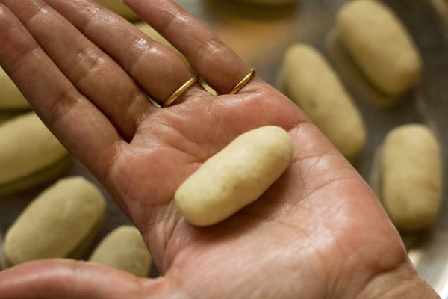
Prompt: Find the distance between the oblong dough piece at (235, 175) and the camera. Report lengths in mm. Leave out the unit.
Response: 313

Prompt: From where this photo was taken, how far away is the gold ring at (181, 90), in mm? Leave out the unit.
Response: 349

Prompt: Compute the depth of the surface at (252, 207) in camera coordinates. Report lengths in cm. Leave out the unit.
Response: 32.4

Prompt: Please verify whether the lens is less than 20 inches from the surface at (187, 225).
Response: Yes

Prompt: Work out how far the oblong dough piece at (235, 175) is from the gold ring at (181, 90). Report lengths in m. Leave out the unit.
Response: 0.054

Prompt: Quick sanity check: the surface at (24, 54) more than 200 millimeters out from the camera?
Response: Yes

